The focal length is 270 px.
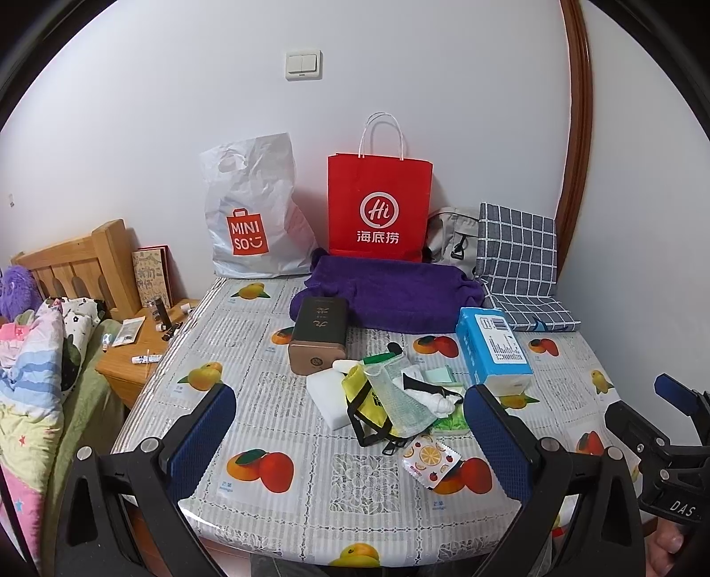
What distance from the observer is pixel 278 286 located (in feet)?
1.961

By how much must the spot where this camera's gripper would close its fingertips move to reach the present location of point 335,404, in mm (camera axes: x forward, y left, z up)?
(207, 19, -89)

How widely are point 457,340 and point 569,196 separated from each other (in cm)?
63.6

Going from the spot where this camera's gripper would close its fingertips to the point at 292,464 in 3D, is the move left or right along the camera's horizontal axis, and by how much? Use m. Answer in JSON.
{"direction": "left", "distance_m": 0.069}

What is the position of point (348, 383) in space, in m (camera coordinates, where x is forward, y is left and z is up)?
(0.317, 0.003, -0.089)

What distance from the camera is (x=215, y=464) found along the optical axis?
0.270 m

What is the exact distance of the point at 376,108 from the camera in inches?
21.40

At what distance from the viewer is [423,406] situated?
1.036 ft

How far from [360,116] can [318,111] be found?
0.349ft

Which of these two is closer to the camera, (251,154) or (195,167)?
(251,154)

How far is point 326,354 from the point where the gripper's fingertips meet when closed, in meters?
0.250

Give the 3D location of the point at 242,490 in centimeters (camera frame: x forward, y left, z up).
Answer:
(24.9, 12.6, -21.3)

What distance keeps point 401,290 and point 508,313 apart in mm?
246

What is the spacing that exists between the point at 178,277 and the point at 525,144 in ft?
3.927

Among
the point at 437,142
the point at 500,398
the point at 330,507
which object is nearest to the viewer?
the point at 330,507

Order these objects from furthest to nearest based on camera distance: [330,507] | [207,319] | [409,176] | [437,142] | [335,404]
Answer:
[437,142]
[409,176]
[207,319]
[335,404]
[330,507]

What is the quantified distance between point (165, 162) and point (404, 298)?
0.790 m

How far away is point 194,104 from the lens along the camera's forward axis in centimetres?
50.3

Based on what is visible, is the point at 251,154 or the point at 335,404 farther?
the point at 251,154

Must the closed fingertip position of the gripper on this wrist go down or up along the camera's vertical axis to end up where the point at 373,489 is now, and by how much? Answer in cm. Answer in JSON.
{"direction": "down", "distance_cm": 17.5}

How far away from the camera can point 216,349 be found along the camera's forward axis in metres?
0.433

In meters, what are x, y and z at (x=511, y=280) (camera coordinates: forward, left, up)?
(0.587, -0.399, 0.069)

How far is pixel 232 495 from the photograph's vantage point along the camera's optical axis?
24.0 centimetres

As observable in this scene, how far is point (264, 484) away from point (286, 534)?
0.069 meters

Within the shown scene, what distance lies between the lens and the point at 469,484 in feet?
0.858

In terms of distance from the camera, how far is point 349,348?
1.501 feet
